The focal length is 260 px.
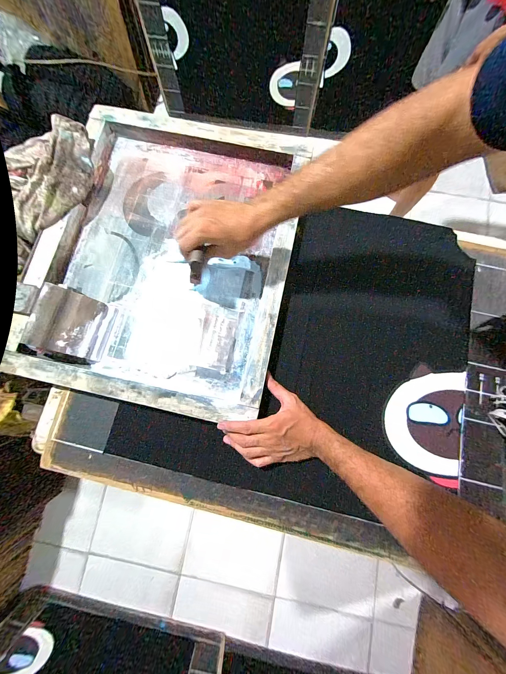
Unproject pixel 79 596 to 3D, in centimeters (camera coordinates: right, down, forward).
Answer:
(-71.3, 106.4, 105.0)

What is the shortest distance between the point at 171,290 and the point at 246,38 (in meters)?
1.298

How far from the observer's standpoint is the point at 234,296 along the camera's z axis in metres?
0.496

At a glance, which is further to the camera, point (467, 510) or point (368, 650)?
point (368, 650)

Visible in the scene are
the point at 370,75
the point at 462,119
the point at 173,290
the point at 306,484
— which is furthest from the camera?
the point at 370,75

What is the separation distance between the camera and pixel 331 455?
370mm

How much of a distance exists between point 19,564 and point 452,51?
224.0 cm

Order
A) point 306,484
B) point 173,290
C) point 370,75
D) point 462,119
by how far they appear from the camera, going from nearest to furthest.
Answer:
point 462,119 → point 306,484 → point 173,290 → point 370,75

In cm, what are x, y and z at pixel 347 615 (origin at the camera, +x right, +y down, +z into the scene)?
(39.5, 116.0, 106.5)

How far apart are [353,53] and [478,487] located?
1.641 metres

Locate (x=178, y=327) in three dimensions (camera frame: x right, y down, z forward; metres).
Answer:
(-0.141, -0.017, 0.485)

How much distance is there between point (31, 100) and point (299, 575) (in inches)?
101.61

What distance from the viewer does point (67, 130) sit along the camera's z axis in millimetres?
464

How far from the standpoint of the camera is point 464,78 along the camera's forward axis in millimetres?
236

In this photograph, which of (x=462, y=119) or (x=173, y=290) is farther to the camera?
(x=173, y=290)

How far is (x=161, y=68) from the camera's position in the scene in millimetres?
1250

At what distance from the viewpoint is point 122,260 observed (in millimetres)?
511

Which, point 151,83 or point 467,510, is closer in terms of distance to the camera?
point 467,510

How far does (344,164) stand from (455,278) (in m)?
0.366

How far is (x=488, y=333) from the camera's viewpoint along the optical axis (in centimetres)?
48.4

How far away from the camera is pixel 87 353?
453 millimetres

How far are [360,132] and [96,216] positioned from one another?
505 mm

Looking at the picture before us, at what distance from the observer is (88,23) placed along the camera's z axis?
115.7 centimetres
